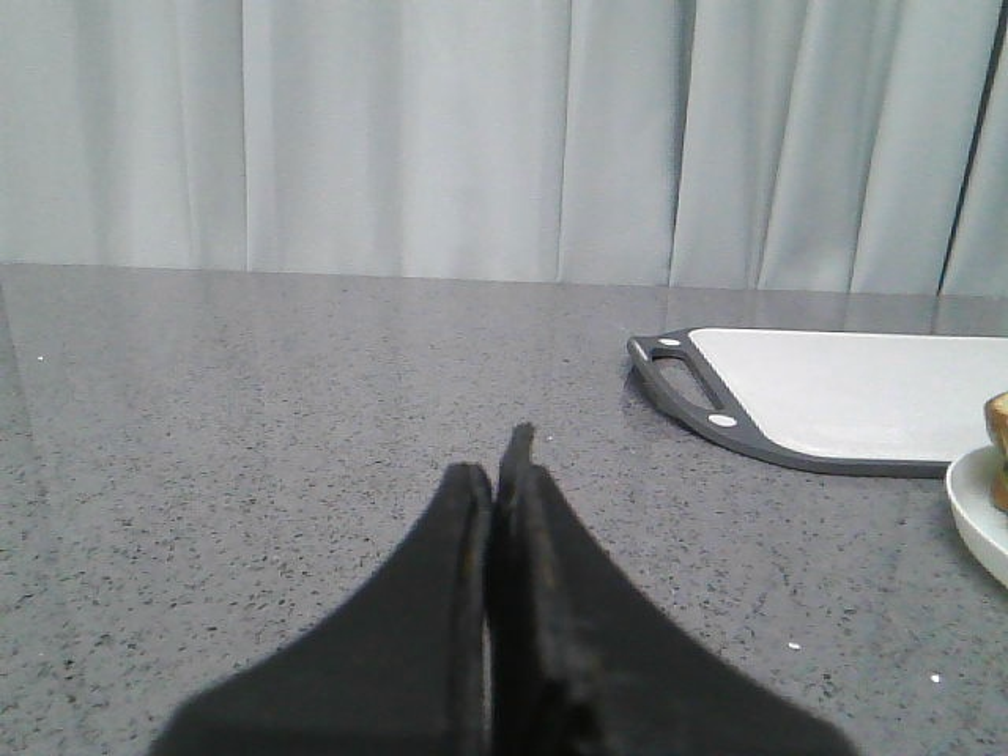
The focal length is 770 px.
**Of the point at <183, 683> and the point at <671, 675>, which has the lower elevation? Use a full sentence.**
Of the point at <183, 683> and the point at <671, 675>, the point at <183, 683> is lower.

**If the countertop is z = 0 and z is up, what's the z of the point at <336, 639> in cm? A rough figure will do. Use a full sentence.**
Relative to the countertop, the height of the point at <336, 639> is 13 centimetres.

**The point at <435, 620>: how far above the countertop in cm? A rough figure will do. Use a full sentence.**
The point at <435, 620> is 13 centimetres above the countertop.

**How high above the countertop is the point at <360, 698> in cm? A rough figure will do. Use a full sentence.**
The point at <360, 698> is 13 centimetres above the countertop.

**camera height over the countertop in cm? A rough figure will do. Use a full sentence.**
The camera is 17 centimetres above the countertop.

